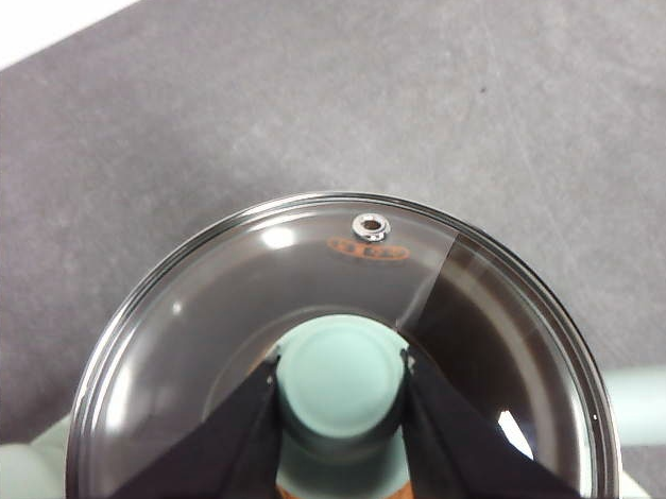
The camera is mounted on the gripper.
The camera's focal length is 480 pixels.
Is it the surface at column 112, row 405 or the surface at column 644, row 226 that's closer to the camera?

surface at column 112, row 405

please estimate depth for the surface at column 117, row 224
(in centimeters) Leave out the unit.

34.5

The surface at column 112, row 405 from the surface at column 117, row 224, distance? (in centimeters) Leave out the unit.

21.4

What's the depth to the surface at column 88, row 114? (in centimeters) Leave out the unit.

39.0

For this image, determine the depth of the surface at column 531, row 411. (in centimeters) Leave out the unit.

16.2

If you measured straight from the surface at column 529, row 428 to the surface at column 531, row 411 with a ruler, what would you get? (in centimeters) Leave out the unit.

0.6

What's the z-distance of the surface at column 92, row 388 from the camera? (in centimeters) Leave out the unit.

15.7

